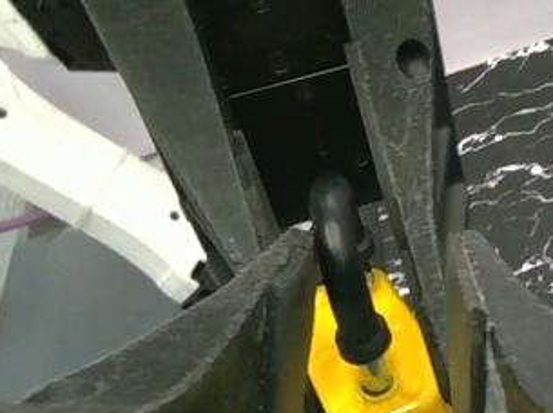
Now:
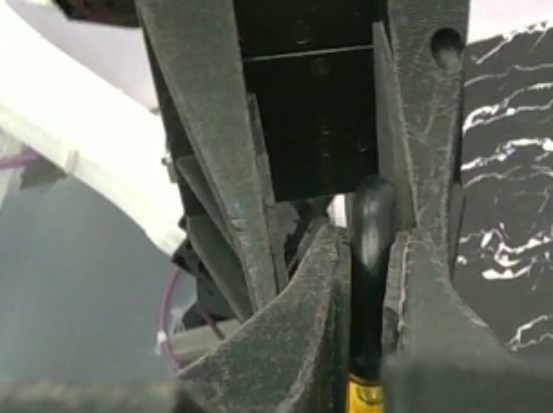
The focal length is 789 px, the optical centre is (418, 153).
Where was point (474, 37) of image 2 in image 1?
[456, 62]
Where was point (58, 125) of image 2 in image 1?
[67, 190]
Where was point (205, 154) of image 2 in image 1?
moved
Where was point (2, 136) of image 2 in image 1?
[8, 196]
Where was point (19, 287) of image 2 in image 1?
[33, 336]
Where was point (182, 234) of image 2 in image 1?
[193, 283]
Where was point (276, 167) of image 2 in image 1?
moved
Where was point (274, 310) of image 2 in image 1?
on the gripper
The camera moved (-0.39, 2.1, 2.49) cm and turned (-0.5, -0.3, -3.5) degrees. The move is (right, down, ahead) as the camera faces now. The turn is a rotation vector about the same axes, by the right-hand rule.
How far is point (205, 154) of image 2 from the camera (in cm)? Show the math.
In image 1: it moved, so can't triangulate
Estimated depth: about 16.8 cm
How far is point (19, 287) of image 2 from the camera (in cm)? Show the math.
In image 1: (33, 336)
Lens distortion: small
With the camera's turn undone = (33, 336) rotated by (0.5, 0.3, 3.5) degrees = (29, 305)
Shift in y = 305 - 287 = 18 px
Pixels from centre = 305 - 153 = 152 px
Depth = (focal length * move down - pixels from centre * move ahead) / shift = (789 * 2.1 - 152 * 2.49) / 18 = (1656.9 - 378.48) / 18 = 1278.42 / 18 = 71.0 cm
